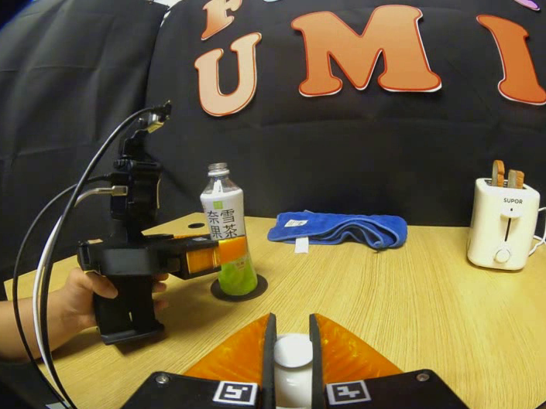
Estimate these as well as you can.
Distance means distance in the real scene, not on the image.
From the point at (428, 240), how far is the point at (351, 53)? approx. 0.538m
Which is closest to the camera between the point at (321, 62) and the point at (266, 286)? the point at (266, 286)
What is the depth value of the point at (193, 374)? approx. 0.079m
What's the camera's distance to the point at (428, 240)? approx. 0.467m
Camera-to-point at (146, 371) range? approx. 0.183m
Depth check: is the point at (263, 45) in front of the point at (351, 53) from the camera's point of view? no
